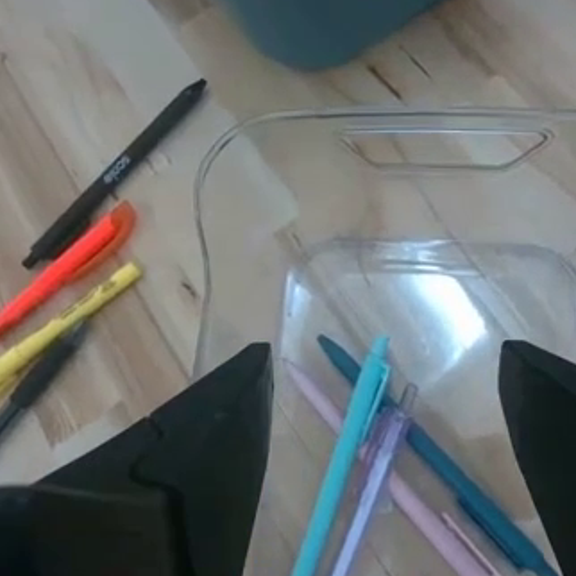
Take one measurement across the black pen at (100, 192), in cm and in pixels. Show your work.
Physical size ≈ 14.2 cm
Edge pixels: (30, 267), (204, 84)
Size in the image = √((204 - 30)² + (267 - 84)²) = 253 px
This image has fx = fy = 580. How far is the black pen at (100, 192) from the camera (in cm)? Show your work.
Distance = focal length × physical size / size in the image = 580 × 14.2 / 253 = 32.6 cm
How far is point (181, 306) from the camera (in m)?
0.305
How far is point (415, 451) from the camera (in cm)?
26.7
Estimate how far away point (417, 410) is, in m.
0.273
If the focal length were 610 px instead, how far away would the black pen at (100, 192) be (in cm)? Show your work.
Distance = focal length × physical size / size in the image = 610 × 14.2 / 253 = 34.2 cm
